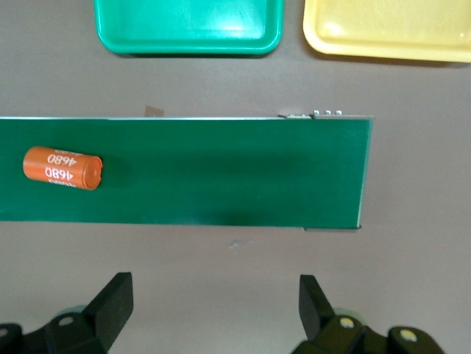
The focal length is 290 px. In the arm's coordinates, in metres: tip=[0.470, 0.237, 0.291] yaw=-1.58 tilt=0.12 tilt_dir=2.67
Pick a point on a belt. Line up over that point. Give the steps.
Belt: at (221, 169)
Where the gripper would land: (236, 184)
Error right in the picture ≈ -0.020 m
Error up in the picture ≈ 0.020 m
Picture right, in the arm's axes = (cos(yaw), sin(yaw)) = (cos(-1.58), sin(-1.58)) = (-0.009, -1.000)
Picture up, in the arm's axes = (-sin(yaw), cos(yaw)) = (1.000, -0.009)
Move = error right * picture right + error up * picture up = -0.020 * (-0.009, -1.000) + 0.020 * (1.000, -0.009) = (0.020, 0.020) m
Goal = tip + move = (0.470, 0.237) + (0.020, 0.020) = (0.490, 0.257) m
Distance to move = sqrt(0.020^2 + 0.020^2) = 0.028 m
Already lined up (within 0.02 m)? 0.028 >= 0.02, so no
